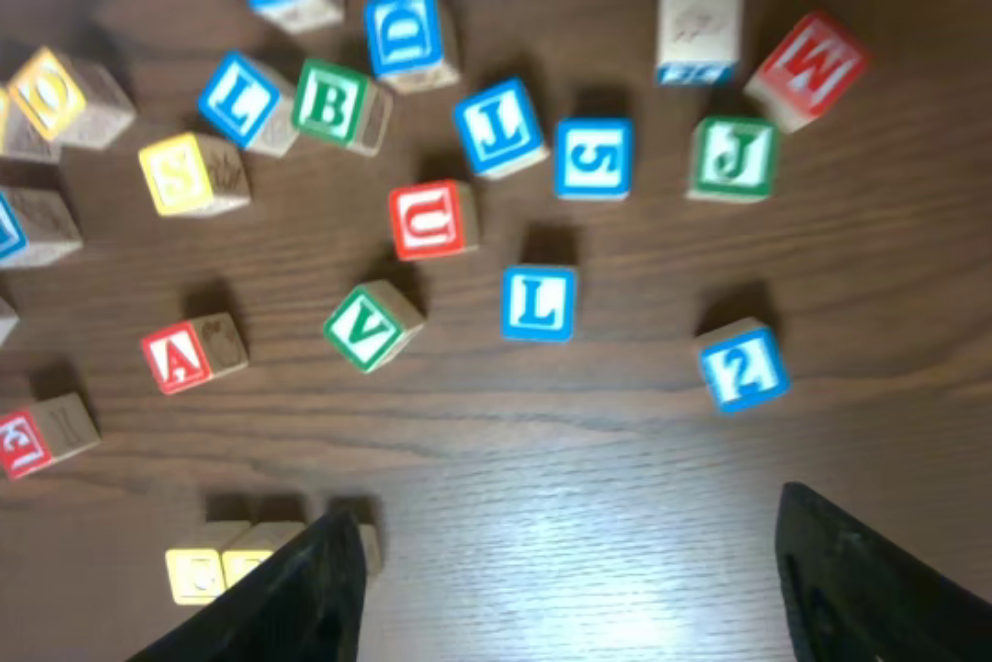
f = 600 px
Q: Follow the gripper's pointing line: does it get within 0.04 m of the blue block at (535, 285)? Reply YES or NO.
A: YES
Q: Suppose you drive the end effector forward by 0.091 m. Would you still come up short of the blue block at (535, 285)? Reply YES or NO.
A: YES
